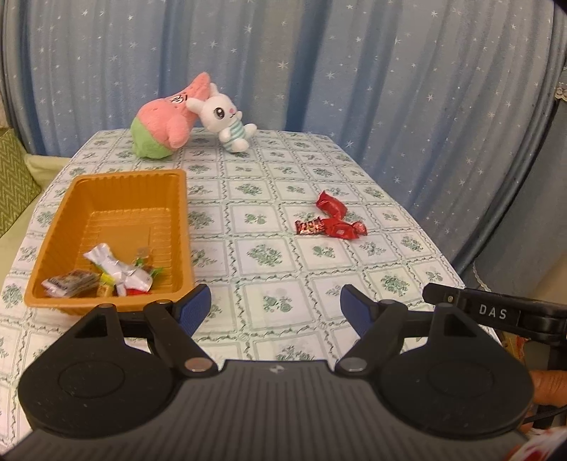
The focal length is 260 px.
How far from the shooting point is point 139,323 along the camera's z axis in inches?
3.27

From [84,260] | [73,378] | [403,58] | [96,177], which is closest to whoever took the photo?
[73,378]

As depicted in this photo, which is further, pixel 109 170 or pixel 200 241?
pixel 109 170

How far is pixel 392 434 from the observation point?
35 mm

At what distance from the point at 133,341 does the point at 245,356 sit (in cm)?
13.0

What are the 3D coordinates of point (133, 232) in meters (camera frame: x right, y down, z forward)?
(-0.232, 0.014, 0.388)

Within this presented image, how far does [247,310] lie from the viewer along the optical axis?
1.066 ft

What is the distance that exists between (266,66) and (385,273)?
69.4 cm

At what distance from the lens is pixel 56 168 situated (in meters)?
0.83

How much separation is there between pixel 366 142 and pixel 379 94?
19.9 cm

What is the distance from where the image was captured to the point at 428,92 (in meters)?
0.77

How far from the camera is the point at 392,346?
0.225ft

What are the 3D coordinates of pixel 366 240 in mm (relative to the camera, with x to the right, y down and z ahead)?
(169, 31, 475)

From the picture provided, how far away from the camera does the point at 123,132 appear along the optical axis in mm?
683

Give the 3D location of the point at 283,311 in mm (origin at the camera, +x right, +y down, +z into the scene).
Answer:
(10, 114, 332)

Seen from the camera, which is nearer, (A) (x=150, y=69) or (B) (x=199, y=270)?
(B) (x=199, y=270)

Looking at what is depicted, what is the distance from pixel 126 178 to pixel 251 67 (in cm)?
61.2

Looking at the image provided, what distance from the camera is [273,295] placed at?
350 millimetres

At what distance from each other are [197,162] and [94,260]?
0.36 m

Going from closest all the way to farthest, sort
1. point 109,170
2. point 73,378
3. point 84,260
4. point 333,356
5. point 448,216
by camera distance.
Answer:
point 73,378 → point 333,356 → point 84,260 → point 109,170 → point 448,216

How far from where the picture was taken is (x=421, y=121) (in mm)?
840

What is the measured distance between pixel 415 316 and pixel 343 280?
31.4 centimetres

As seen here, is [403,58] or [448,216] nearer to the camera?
[403,58]
